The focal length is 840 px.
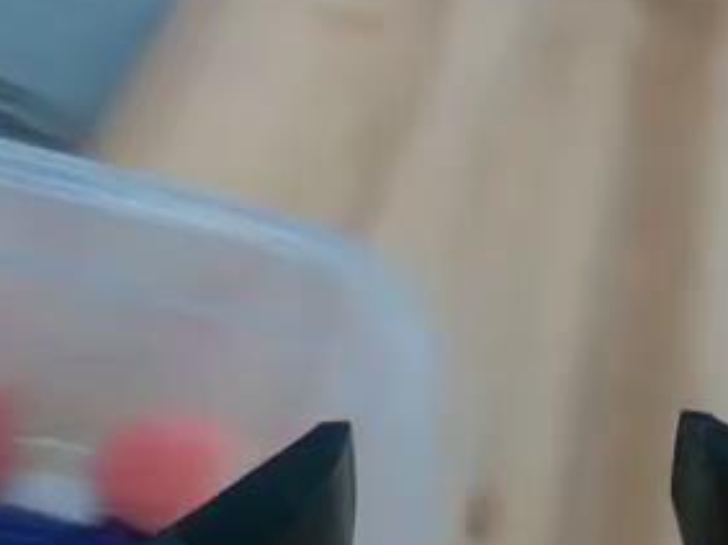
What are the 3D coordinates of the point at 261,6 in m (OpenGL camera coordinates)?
(-0.033, 0.087, -0.280)

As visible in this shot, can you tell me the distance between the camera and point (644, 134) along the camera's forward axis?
0.981ft

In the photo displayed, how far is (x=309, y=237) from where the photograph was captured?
0.474ft

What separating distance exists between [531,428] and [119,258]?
122 millimetres

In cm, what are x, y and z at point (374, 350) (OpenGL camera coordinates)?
(0.2, -1.3, -13.9)

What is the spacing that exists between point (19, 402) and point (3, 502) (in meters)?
0.04

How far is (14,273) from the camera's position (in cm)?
21.8

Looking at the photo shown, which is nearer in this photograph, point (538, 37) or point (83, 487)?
point (83, 487)

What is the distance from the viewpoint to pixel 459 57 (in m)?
0.29

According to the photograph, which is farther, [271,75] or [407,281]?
[271,75]

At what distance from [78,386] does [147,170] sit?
0.216 feet

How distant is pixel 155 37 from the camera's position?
26.3 centimetres

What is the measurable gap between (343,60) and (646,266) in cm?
12.1

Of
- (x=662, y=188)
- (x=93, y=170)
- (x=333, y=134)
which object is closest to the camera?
(x=93, y=170)

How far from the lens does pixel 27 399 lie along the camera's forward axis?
0.20 m

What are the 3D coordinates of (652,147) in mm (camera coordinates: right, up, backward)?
(105, 45, -297)

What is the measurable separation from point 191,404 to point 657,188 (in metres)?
0.18

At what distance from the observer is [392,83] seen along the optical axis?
0.917 ft

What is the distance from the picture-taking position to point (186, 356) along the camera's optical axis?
0.22m

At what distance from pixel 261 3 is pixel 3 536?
0.19 meters

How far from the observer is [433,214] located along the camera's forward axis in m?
0.26

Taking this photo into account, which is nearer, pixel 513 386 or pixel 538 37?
pixel 513 386

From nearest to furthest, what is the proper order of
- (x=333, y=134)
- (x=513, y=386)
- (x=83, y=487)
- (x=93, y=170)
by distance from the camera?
1. (x=93, y=170)
2. (x=83, y=487)
3. (x=513, y=386)
4. (x=333, y=134)
